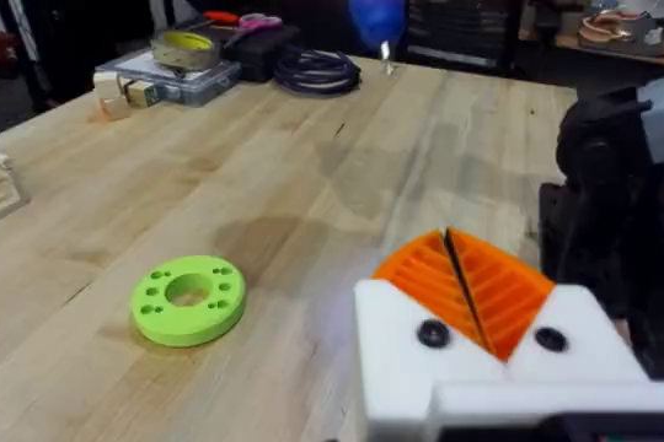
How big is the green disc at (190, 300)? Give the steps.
Real size: about 8.6 cm
Edge pixels: (134, 319), (243, 283)
Size in the image = sqrt((243 - 134)^2 + (319 - 283)^2) = 115 px
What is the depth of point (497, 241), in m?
0.46
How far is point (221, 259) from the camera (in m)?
0.39
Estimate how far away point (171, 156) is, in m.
0.57
